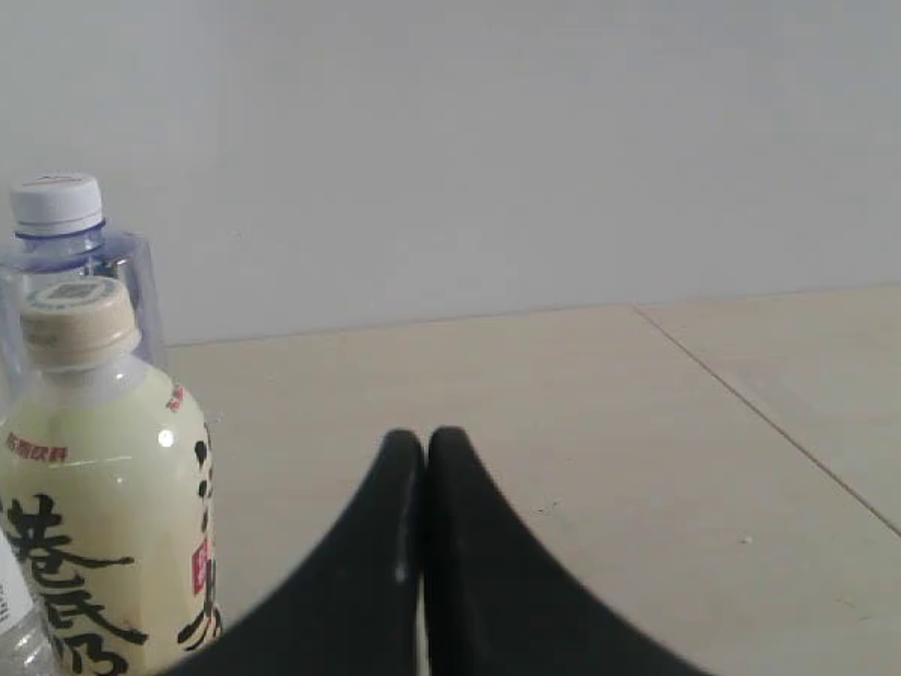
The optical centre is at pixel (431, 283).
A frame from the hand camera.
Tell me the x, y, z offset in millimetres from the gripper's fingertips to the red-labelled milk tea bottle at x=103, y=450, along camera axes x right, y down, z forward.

-93, 16, 93

